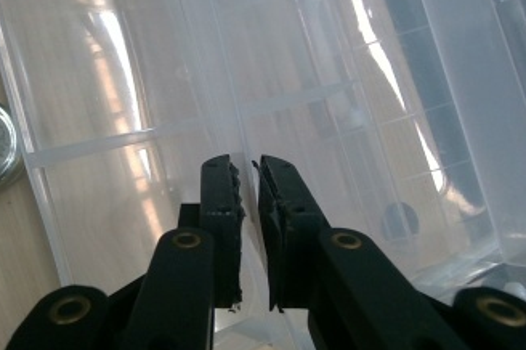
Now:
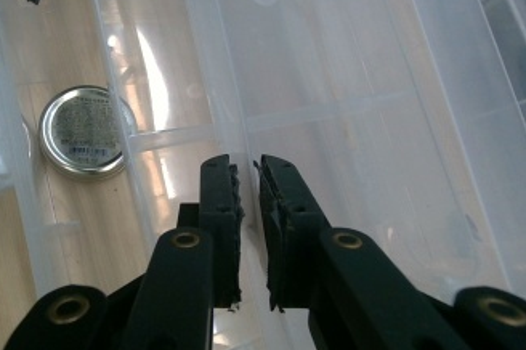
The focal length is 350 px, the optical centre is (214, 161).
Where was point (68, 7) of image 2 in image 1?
out of view
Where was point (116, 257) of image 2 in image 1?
[11, 274]
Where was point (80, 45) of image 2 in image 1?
out of view
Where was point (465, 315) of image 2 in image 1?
on the gripper
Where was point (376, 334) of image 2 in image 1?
on the gripper
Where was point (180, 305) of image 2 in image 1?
on the gripper
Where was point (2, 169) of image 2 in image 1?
out of view
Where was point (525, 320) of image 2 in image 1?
on the gripper
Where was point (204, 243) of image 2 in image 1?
on the gripper
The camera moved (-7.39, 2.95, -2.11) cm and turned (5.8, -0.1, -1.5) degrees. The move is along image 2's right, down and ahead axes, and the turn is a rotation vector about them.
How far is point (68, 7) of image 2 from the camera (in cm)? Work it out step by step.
Same point in image 1: out of view, so can't triangulate
Depth ≈ 29.2 cm
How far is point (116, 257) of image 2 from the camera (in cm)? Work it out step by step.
Same point in image 1: (11, 274)
Lens distortion: small
Without the rotation = (11, 274) rotated by (-5.8, 0.1, 1.5) degrees = (1, 309)
Disparity in x = 1 − 116 = -115 px
Pixels from centre = 1 − 214 = -213 px
Depth = (focal length × move right − pixels from centre × move ahead) / disparity = (350 × (-7.39) − (-213) × (-2.11)) / (-115) = (-2586.5 − 449.43) / (-115) = -3035.93 / (-115) = 26.4 cm
